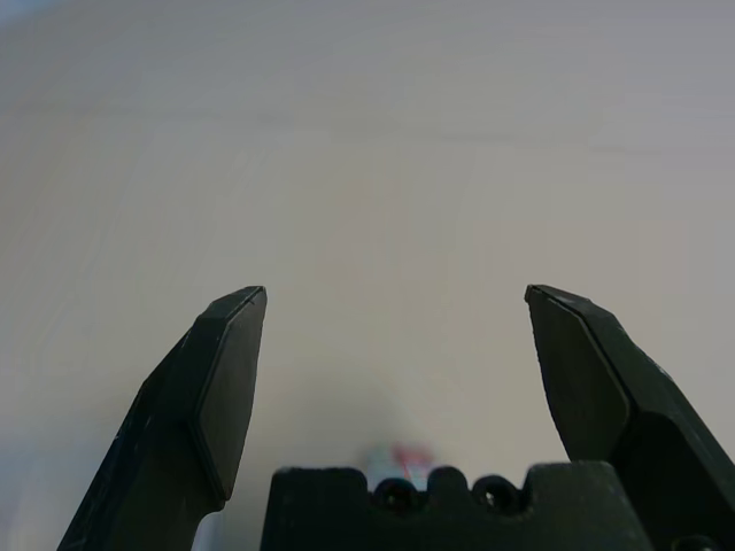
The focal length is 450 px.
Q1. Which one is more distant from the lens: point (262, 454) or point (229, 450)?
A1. point (262, 454)

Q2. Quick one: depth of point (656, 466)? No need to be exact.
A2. approx. 0.08 m

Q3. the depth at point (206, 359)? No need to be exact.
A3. approx. 0.09 m

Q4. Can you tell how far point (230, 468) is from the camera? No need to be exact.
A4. approx. 0.09 m

